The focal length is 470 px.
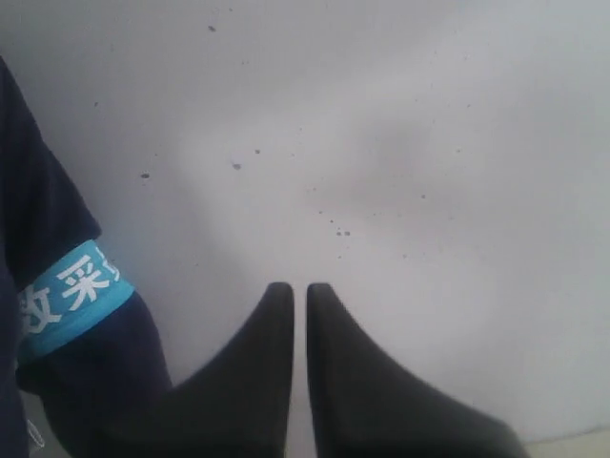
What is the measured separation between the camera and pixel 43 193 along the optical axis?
38.6 cm

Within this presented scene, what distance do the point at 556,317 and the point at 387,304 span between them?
20.2cm

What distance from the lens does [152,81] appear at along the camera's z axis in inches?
18.37

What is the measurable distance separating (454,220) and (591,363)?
0.863ft

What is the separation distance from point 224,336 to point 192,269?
0.289ft

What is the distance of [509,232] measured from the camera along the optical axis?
0.53 metres

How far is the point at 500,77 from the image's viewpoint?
18.72 inches

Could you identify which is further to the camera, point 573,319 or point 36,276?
point 573,319

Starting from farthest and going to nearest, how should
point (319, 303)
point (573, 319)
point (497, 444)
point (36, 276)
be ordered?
point (573, 319)
point (36, 276)
point (319, 303)
point (497, 444)

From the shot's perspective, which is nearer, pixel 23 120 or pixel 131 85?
pixel 23 120

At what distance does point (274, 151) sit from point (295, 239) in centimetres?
10.0

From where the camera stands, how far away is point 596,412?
0.60 meters

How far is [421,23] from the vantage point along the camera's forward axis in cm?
45.9

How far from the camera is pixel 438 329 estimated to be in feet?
1.80

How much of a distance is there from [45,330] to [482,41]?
1.558ft

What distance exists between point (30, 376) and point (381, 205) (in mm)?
361

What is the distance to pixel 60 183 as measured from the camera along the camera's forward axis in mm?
411

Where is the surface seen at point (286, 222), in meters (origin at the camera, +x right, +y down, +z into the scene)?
(-0.018, 0.016, 0.511)

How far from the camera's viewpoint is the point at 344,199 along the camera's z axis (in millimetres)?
507

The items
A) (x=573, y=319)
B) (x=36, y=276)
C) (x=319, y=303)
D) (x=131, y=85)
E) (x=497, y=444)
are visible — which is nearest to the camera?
(x=497, y=444)

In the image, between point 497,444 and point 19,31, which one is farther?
point 19,31

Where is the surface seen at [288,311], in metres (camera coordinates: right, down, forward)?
(-0.003, 0.022, 0.102)

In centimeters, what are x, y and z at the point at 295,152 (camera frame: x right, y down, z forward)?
(-0.8, -5.9, 49.2)
